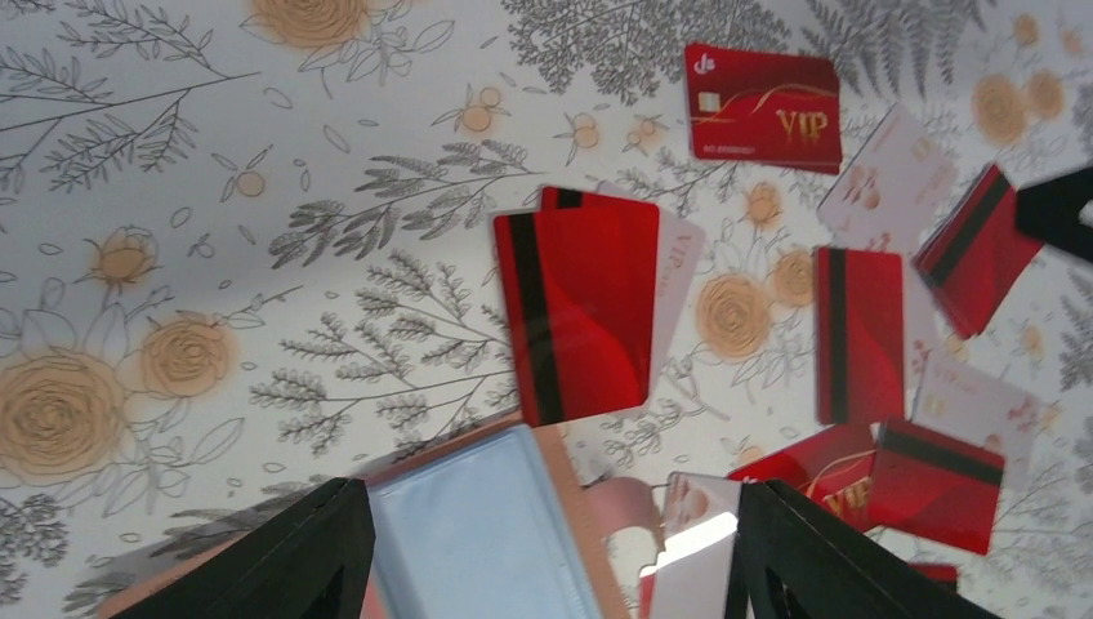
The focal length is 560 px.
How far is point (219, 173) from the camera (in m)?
0.198
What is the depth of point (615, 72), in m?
0.246
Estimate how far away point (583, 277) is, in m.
0.232
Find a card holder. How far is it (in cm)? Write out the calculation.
Position in the image: (471, 535)
Opposite edges: (380, 589), (565, 519)
Size in pixels = √((565 − 380)² + (589 − 519)²) = 198 px
Real size ≈ 7.1 cm
Distance = focal length × real size / size in pixels = 560 × 7.1 / 198 = 20.1 cm
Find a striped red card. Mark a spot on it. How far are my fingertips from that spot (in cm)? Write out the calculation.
Where the fingertips would meet: pixel (559, 509), depth ≈ 9.5 cm
Striped red card: pixel (580, 310), depth ≈ 23.1 cm
Forward = object depth − fingertip depth = 23.1 − 9.5 = 13.6 cm
Right of the fingertips ≈ 1.1 cm
Down from the fingertips ≈ -3.4 cm
Total distance = √(forward² + right² + down²) = √(13.6² + 1.1² + (-3.4)²) = 14.1 cm
